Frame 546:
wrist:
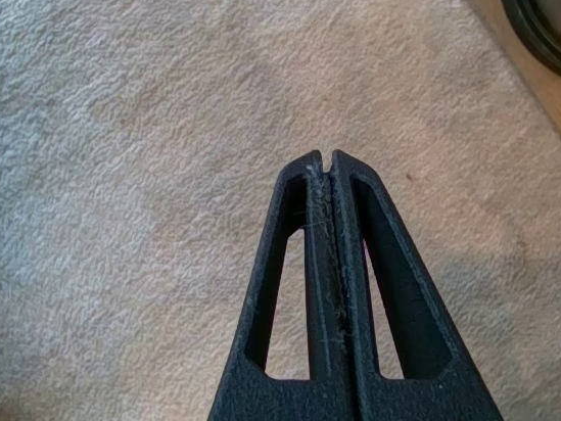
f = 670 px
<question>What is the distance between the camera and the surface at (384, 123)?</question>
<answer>0.652m</answer>
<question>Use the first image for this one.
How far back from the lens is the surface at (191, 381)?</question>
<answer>0.640m</answer>
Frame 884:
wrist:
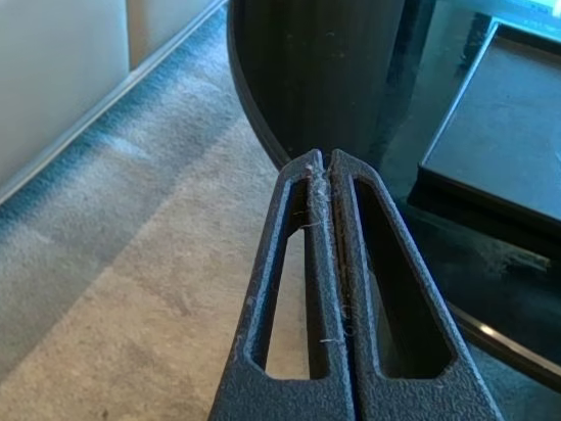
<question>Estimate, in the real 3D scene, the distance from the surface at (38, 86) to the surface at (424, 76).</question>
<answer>0.523m</answer>
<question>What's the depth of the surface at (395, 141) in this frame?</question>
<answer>0.565m</answer>
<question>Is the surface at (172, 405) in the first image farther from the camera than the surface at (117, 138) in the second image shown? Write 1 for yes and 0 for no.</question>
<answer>0</answer>
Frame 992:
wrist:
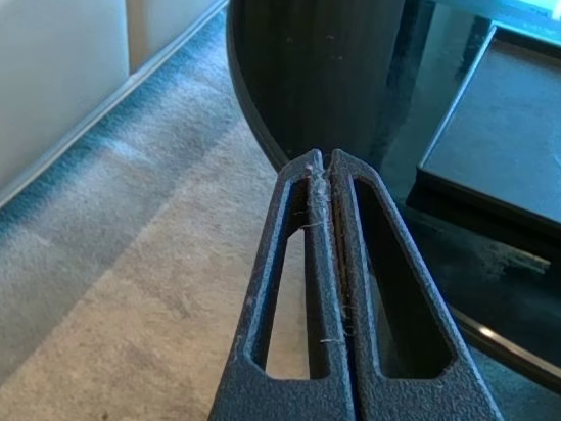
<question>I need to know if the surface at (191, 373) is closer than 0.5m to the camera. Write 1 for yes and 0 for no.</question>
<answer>0</answer>
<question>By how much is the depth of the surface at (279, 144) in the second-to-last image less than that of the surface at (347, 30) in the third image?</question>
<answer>0.136m</answer>
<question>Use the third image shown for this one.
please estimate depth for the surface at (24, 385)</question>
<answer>0.868m</answer>
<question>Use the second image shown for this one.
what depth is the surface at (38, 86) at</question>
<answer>0.884m</answer>
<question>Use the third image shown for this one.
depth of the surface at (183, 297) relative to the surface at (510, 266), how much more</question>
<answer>0.503m</answer>
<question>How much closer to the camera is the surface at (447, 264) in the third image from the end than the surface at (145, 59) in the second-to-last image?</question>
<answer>0.481m</answer>
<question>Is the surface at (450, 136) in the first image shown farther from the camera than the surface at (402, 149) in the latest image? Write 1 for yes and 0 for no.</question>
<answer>1</answer>
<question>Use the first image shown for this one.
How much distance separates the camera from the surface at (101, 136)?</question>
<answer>0.644m</answer>
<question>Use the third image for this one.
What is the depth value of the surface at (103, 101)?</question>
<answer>1.070m</answer>
